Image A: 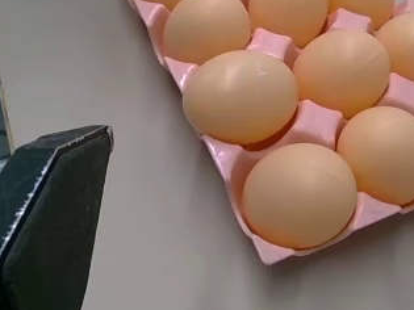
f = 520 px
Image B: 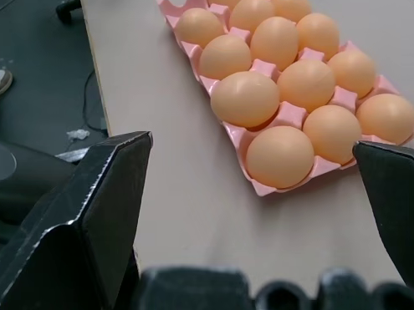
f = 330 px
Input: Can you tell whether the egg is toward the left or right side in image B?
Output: Right.
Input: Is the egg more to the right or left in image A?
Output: Right.
